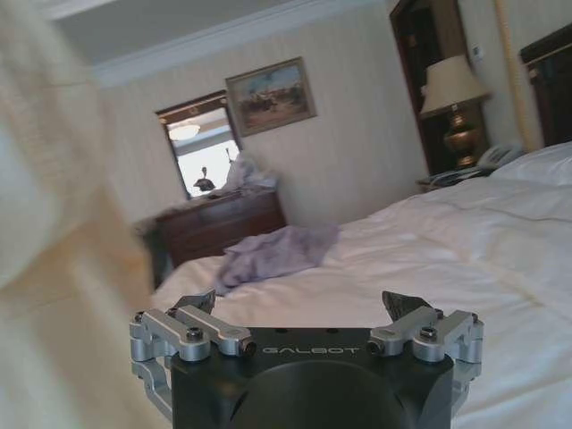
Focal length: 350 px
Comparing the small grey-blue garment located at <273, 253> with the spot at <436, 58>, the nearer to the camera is the small grey-blue garment located at <273, 253>.
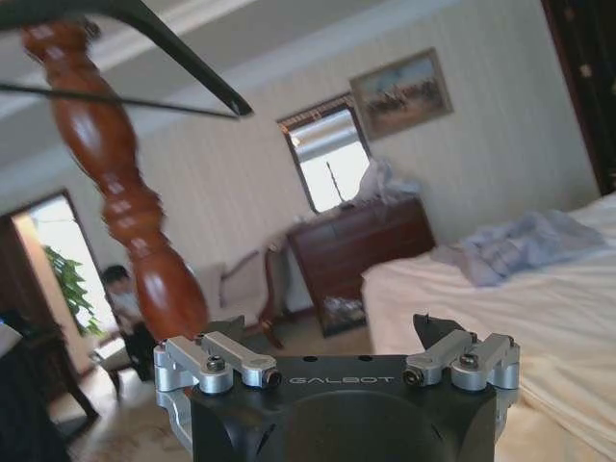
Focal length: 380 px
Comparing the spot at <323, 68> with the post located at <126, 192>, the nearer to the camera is the post located at <126, 192>.
